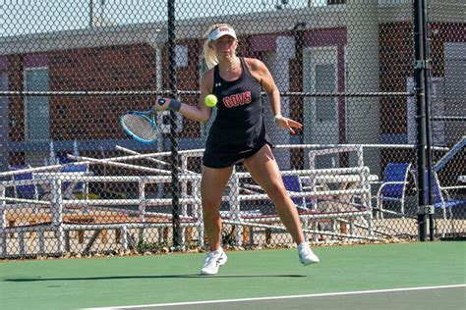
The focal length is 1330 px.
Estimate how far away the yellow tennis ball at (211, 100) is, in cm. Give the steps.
Endpoints: (204, 100), (217, 100)
True span ≈ 9.6 cm
Apparent span = 217 − 204 = 13 px
Distance = focal length × true span ÷ apparent span = 1330 × 9.6 ÷ 13 = 982.2 cm
